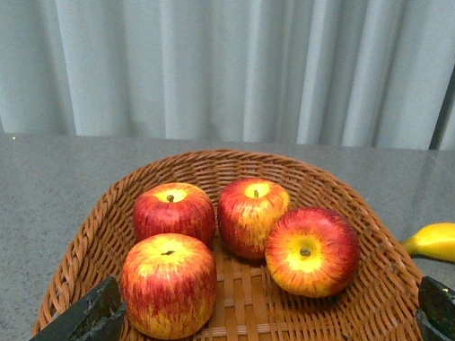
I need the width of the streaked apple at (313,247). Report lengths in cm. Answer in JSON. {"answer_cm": 6.8}
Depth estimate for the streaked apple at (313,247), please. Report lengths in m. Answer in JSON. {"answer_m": 0.259}
